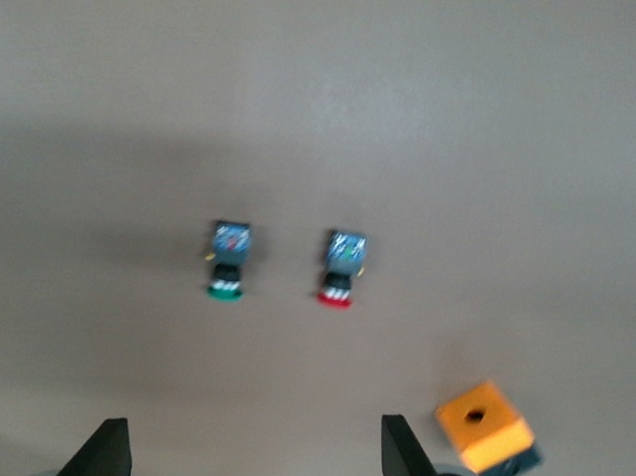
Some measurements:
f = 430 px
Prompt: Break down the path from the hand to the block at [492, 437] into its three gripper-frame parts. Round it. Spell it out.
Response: Twenty-three centimetres to the right; fifteen centimetres down; twenty-six centimetres forward

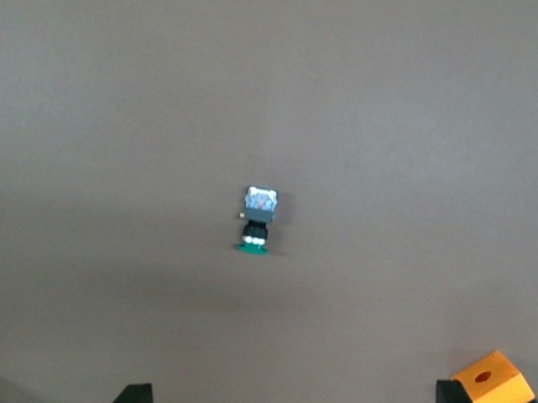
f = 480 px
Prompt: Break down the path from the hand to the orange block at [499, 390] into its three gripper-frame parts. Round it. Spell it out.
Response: Twenty centimetres to the right; seventeen centimetres down; thirty-four centimetres forward

